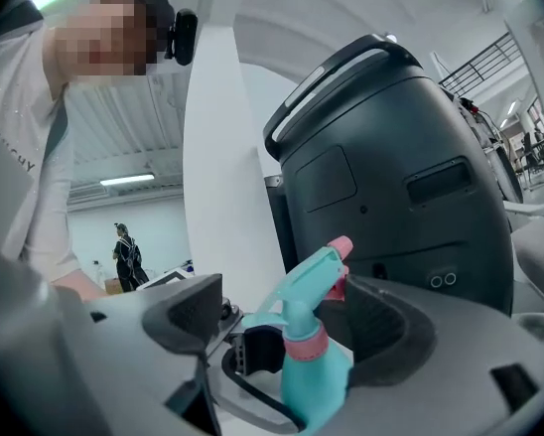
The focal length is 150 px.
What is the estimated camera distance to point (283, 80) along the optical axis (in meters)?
2.11

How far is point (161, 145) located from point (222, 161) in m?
2.78

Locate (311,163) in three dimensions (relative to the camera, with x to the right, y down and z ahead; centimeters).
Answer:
(9.9, -13.7, 35.3)

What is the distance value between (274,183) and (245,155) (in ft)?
1.29

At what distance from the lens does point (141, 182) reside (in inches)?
113.97

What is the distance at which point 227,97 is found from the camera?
1.554 feet

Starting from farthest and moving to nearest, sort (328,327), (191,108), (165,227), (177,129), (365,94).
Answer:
(165,227) > (177,129) > (191,108) > (328,327) > (365,94)

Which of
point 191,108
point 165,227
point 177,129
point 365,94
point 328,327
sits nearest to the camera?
point 365,94

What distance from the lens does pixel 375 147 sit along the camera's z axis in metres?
0.23

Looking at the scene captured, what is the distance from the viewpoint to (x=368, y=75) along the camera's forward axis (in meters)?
0.20

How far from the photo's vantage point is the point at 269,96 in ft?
6.09

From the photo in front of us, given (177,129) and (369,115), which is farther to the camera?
(177,129)

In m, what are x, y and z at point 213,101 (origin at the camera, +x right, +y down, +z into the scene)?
(-0.223, -0.426, 0.446)

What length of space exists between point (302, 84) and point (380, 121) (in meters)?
0.19

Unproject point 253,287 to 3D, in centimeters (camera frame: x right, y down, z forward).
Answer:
(-5.0, 18.7, 38.7)

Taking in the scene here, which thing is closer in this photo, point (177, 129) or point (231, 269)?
point (231, 269)

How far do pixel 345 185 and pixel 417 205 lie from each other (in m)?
0.14

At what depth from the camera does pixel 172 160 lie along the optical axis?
2.50 m

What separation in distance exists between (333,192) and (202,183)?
0.34 metres

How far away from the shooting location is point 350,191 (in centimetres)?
28.0

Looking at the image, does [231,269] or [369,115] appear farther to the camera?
[231,269]

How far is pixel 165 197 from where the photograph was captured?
3.39m

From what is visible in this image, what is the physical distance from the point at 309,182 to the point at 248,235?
8.53 inches
